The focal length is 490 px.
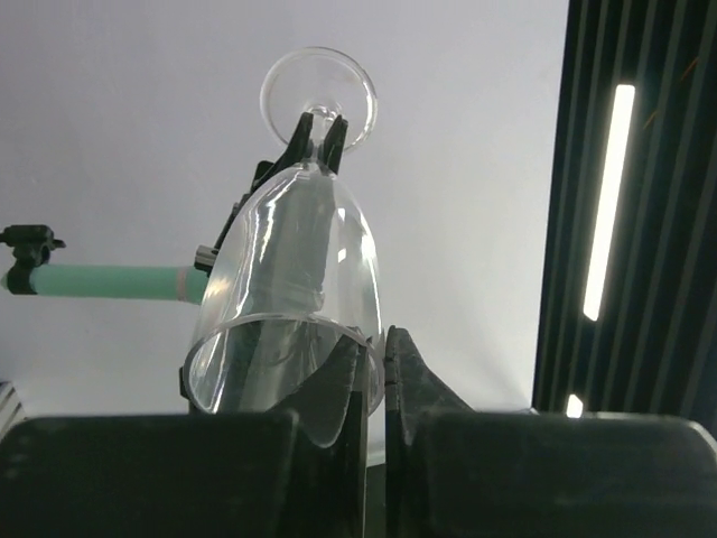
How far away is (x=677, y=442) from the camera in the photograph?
0.032 meters

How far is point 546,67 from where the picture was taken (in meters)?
0.755

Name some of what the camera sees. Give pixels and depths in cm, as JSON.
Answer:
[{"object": "bowl", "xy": [289, 258], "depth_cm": 15.3}]

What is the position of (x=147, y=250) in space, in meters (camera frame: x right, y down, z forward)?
(-0.313, -0.027, 0.732)

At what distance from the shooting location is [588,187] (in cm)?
239.8

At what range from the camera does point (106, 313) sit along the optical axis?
0.760m

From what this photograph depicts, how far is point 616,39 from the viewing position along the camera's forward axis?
82.04 inches

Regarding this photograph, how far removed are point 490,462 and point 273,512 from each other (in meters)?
0.015

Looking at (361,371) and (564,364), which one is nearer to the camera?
(361,371)

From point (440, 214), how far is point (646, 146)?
1681 millimetres

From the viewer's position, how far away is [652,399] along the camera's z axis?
2.121m

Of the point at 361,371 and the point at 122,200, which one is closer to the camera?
the point at 361,371

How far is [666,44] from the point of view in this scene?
6.045 feet

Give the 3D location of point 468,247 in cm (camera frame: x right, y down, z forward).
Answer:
(19.5, -3.8, 84.9)

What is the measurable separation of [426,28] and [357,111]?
0.487m

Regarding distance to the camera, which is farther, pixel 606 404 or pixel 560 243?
pixel 560 243

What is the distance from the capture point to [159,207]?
712 mm

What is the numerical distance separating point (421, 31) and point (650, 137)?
1732 millimetres
